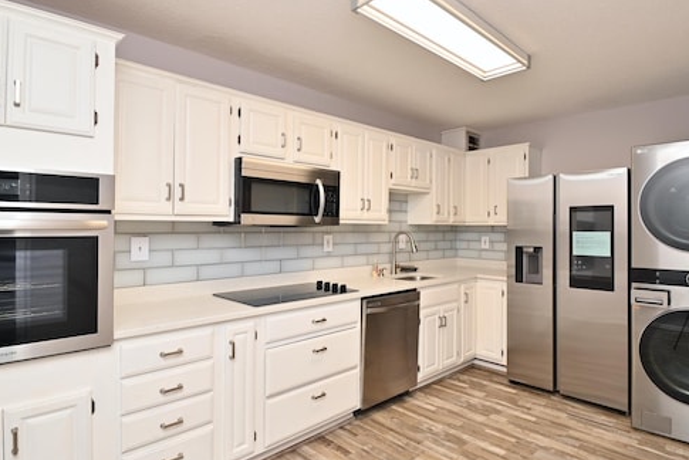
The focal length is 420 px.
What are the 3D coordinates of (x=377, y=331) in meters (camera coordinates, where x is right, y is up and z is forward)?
(0.25, -0.73, 3.08)

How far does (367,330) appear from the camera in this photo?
118 inches

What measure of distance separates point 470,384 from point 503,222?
5.25 feet

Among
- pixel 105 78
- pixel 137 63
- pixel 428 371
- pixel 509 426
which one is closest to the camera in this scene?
pixel 105 78

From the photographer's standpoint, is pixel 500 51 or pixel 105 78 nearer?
pixel 105 78

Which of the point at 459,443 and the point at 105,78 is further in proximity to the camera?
the point at 459,443

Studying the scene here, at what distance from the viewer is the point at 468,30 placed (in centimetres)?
216

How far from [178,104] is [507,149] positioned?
3.11 m

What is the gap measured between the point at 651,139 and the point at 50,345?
4386 millimetres

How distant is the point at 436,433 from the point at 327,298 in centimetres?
116

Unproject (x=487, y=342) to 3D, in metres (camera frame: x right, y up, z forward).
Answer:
(1.37, -1.07, 3.96)

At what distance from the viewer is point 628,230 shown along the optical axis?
2895 millimetres

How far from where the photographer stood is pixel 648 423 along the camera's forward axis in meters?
2.74

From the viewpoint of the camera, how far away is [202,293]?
282cm

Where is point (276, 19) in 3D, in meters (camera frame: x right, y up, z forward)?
(-0.37, 1.15, 2.27)

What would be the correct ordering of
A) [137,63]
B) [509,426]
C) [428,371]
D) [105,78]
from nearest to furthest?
1. [105,78]
2. [137,63]
3. [509,426]
4. [428,371]

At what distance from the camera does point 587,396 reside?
3.18 meters

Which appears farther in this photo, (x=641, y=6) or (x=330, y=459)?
(x=330, y=459)

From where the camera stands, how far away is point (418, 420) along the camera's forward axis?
3004mm

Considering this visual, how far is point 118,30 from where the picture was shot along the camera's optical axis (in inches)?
97.8

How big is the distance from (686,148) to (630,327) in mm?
1295

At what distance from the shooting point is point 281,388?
100 inches

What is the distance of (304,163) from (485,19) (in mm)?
1467
